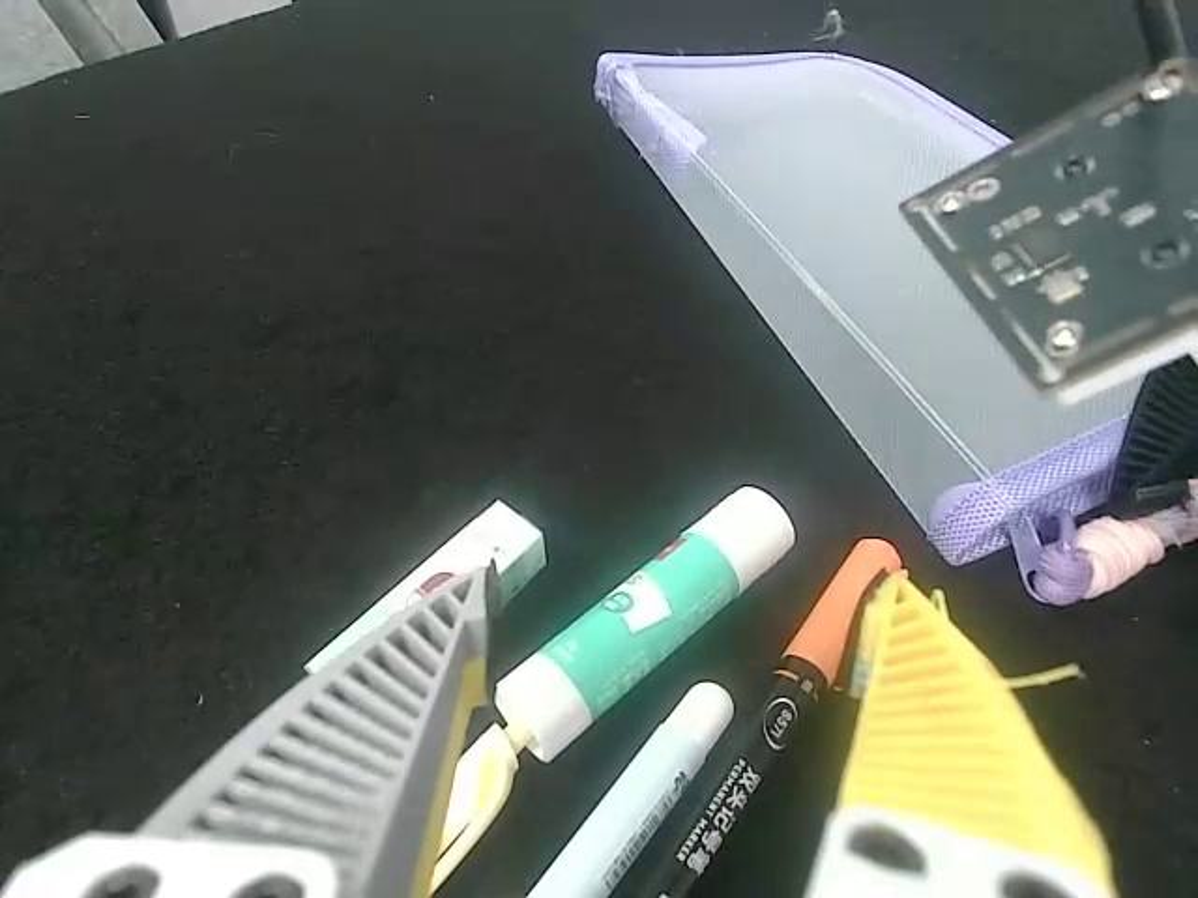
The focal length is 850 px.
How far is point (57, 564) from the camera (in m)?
0.227
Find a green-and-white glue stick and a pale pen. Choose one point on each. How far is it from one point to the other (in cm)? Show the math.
Green-and-white glue stick: pixel (646, 618), depth ≈ 19.7 cm
Pale pen: pixel (637, 796), depth ≈ 17.8 cm
Difference in the image plane ≈ 3.3 cm
Depth difference = 19.7 - 17.8 = 1.9 cm
Distance = √(difference in the image plane² + depth difference²) = √(3.3² + 1.9²) = 3.8 cm
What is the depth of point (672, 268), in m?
0.293
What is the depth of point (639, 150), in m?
0.335
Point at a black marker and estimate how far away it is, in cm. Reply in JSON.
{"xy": [787, 693], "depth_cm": 19.1}
